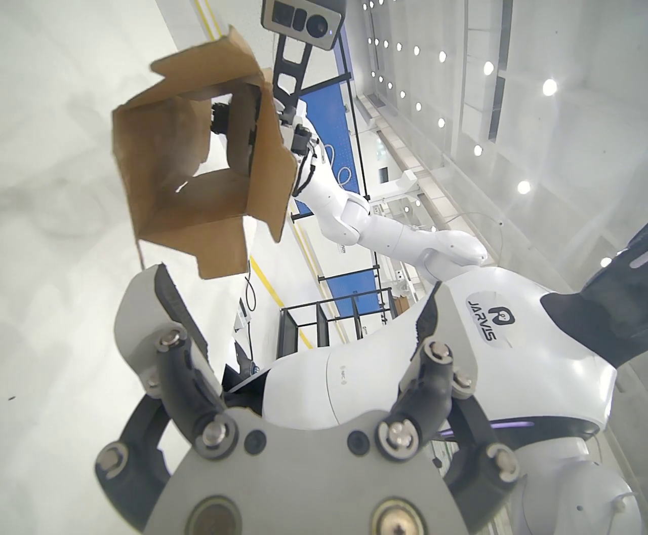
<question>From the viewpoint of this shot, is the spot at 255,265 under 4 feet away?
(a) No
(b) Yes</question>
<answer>a</answer>
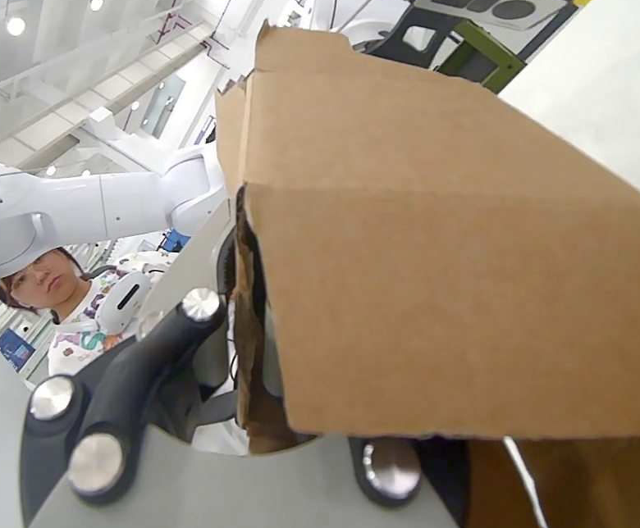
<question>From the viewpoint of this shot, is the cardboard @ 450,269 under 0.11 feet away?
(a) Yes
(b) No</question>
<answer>b</answer>
